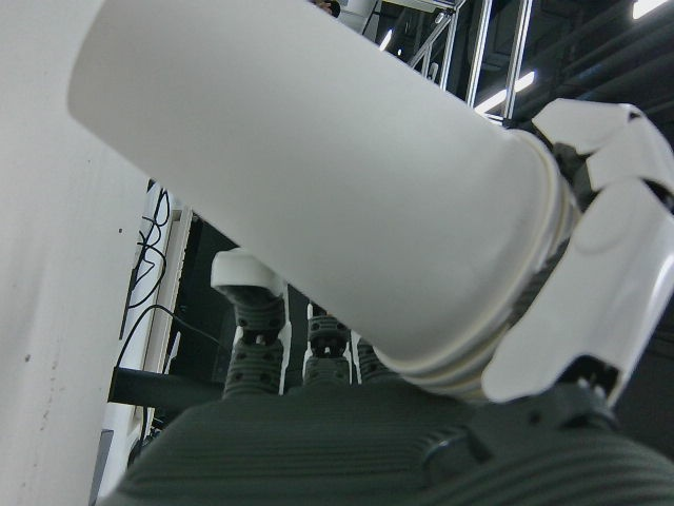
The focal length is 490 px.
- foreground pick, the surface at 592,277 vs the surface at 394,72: the surface at 592,277
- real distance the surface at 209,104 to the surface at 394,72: 4 centimeters
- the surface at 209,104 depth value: 11 centimeters
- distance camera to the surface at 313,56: 11 centimeters
